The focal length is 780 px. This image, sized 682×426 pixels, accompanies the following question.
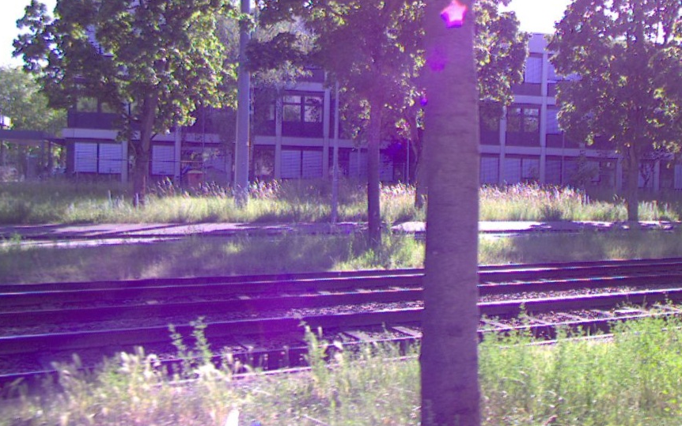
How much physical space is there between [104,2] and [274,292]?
16793mm

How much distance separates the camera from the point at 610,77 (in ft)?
128

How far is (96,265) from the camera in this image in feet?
41.3

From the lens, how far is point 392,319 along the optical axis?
369 inches

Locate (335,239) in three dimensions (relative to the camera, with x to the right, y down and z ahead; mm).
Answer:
(-96, 509, 15360)

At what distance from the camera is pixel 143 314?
923cm

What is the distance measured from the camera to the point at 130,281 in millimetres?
11253

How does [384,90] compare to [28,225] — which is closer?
[384,90]

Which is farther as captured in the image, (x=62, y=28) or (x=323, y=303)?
(x=62, y=28)

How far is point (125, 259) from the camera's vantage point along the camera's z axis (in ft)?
42.8

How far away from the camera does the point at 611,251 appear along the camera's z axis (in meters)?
17.3

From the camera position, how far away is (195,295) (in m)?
10.2

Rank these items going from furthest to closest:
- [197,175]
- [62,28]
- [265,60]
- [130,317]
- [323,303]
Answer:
[197,175], [62,28], [265,60], [323,303], [130,317]

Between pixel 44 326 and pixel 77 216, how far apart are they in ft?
56.0

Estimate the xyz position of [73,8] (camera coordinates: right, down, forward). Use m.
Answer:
(-8.57, -6.33, 25.12)

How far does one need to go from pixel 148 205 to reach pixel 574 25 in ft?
75.7

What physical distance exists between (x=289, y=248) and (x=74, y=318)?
6.29 meters

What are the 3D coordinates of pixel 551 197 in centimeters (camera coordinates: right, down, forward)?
(1075, -78, 3944)

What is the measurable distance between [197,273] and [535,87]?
54.3 m

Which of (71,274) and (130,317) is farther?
(71,274)

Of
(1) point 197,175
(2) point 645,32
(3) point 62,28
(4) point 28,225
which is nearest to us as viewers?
(4) point 28,225

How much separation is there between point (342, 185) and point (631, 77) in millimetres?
15681

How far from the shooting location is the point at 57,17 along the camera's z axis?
26819mm
